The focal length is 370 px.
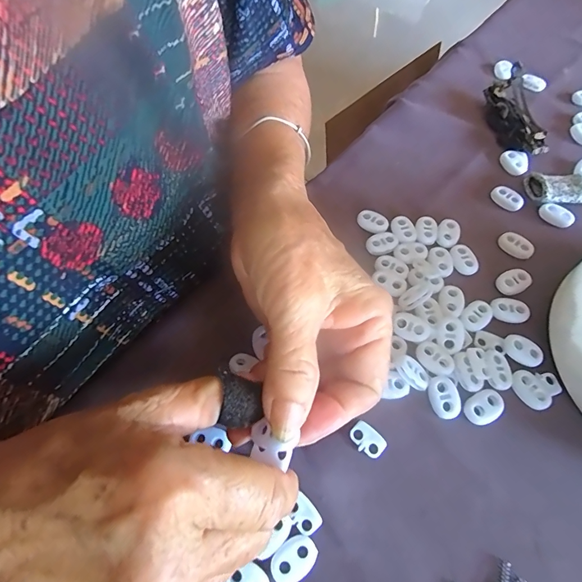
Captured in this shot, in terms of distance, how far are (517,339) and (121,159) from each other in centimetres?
23.0

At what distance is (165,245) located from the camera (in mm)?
199

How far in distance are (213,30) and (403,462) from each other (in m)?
0.249

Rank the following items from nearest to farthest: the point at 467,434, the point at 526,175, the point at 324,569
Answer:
the point at 324,569
the point at 467,434
the point at 526,175

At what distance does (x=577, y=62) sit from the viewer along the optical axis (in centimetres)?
35.0

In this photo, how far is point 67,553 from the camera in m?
0.109

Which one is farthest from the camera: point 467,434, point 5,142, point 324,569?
point 467,434

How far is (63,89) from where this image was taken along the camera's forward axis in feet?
0.446

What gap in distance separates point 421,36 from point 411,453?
164.1 centimetres

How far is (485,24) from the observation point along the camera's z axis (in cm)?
37.7

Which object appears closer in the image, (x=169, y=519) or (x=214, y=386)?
(x=169, y=519)

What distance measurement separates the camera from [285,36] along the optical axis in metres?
0.239

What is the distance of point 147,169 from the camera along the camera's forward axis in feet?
0.576

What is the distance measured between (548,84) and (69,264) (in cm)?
40.7

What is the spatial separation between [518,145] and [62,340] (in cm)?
34.1

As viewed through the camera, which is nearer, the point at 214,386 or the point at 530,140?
the point at 214,386

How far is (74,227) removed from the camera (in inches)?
6.28

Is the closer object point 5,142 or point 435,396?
point 5,142

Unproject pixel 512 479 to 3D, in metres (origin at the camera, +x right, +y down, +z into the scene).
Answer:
(0.113, 0.096, 0.188)

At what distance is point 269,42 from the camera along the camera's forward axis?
23.6cm

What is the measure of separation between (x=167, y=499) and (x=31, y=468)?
4.9 centimetres

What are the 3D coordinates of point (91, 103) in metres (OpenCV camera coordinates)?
(-0.079, -0.074, 0.146)

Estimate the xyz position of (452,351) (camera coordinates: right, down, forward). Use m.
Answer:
(0.094, 0.035, 0.214)
